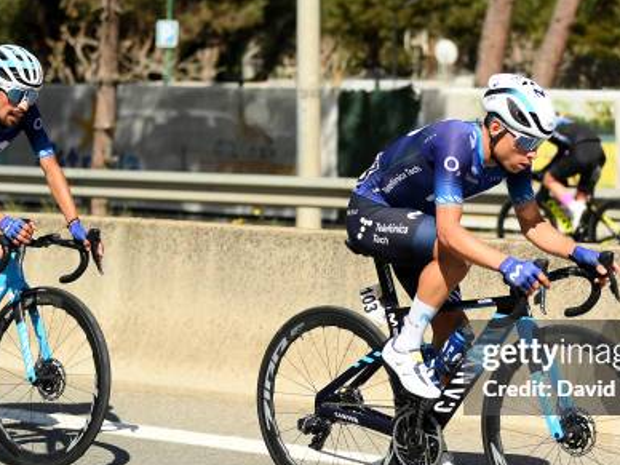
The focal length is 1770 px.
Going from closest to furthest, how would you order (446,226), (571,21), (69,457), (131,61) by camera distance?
(446,226) → (69,457) → (571,21) → (131,61)

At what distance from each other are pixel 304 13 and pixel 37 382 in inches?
292

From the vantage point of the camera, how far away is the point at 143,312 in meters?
10.4

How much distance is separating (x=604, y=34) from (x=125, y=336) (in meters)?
68.0

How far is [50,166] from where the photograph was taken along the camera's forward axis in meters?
8.20

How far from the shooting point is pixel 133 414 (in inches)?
373

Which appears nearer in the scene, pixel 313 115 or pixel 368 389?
pixel 368 389

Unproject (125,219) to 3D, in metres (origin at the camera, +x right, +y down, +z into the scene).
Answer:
(-1.10, -0.08, 10.60)

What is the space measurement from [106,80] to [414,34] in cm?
5546

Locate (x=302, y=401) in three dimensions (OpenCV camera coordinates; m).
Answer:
(-0.03, 0.75, 7.84)

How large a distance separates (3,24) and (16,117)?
4146 cm

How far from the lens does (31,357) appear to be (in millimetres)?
8009

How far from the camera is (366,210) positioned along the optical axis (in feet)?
23.6

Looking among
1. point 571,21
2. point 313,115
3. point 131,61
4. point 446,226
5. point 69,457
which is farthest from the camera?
point 131,61

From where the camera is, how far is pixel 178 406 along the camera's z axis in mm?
9755

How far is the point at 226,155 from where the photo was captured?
27.5 meters

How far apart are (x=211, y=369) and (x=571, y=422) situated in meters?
3.70

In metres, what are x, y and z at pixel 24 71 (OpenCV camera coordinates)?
(-1.26, -0.71, 7.93)

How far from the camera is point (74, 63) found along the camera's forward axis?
197ft

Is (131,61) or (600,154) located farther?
(131,61)

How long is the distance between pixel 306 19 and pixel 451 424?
6.50 metres

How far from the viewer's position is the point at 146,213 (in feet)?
88.2
